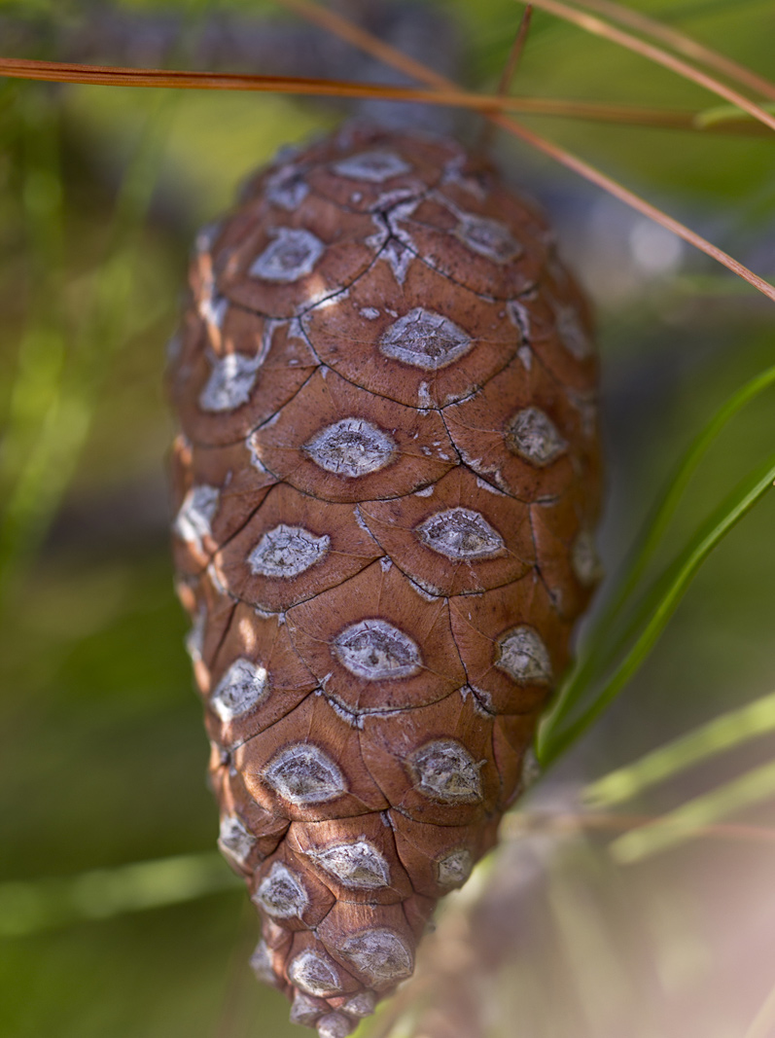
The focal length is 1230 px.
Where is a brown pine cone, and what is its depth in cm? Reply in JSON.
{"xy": [375, 538], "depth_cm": 13.0}
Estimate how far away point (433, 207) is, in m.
0.145
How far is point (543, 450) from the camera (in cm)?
13.7
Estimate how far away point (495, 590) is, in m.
0.132
